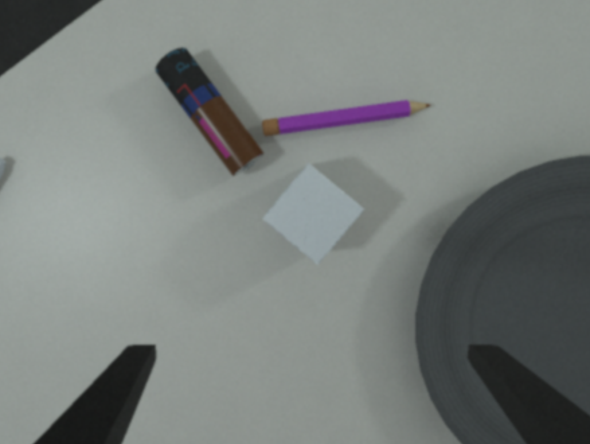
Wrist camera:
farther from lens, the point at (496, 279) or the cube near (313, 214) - The point at (496, 279).
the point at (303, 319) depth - 23.4 centimetres.
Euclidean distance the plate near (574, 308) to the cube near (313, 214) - 15.1 centimetres.
